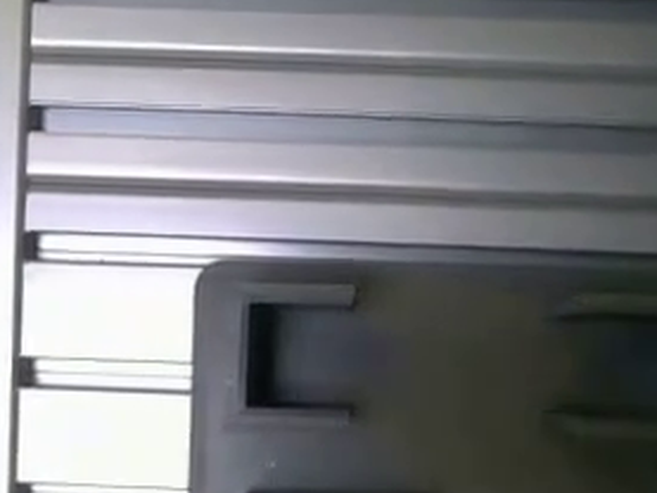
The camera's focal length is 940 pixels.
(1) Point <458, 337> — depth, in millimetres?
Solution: 285
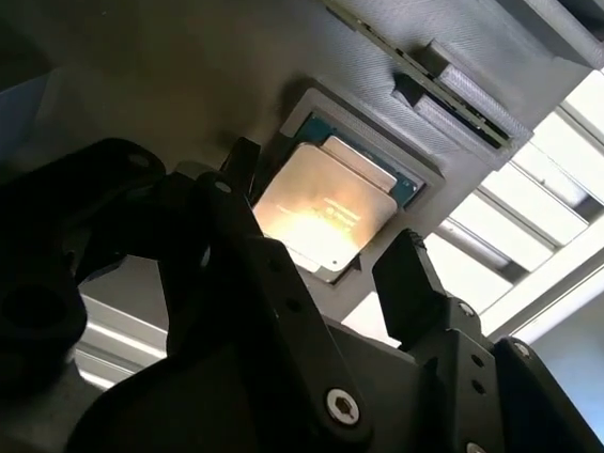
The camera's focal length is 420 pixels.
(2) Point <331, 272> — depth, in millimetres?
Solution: 167
